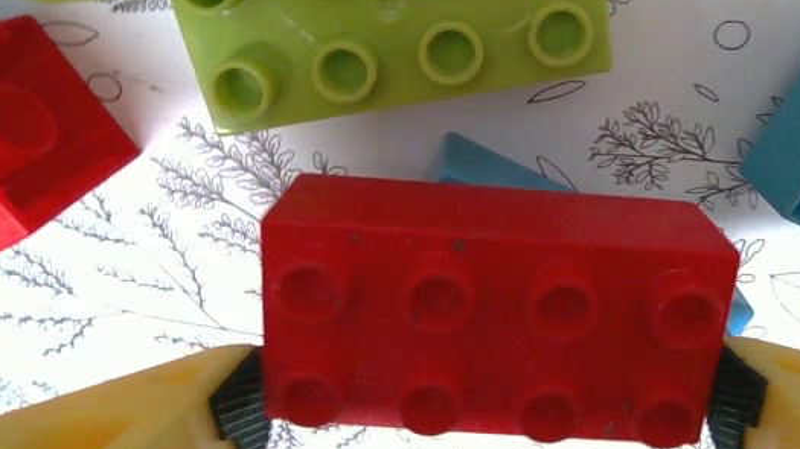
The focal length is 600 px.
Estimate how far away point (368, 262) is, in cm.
7.9
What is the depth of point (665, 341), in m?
0.08
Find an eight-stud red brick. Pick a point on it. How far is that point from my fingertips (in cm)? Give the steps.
Where the fingertips would meet: at (487, 367), depth ≈ 9.3 cm
Eight-stud red brick: at (499, 309), depth ≈ 8.1 cm
Ahead = object depth − fingertip depth = 8.1 − 9.3 = -1.2 cm
Right of the fingertips ≈ 0.1 cm
Down from the fingertips ≈ -1.3 cm
Straight-line distance = √(ahead² + right² + down²) = √((-1.2)² + 0.1² + (-1.3)²) = 1.8 cm
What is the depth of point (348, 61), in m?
0.09
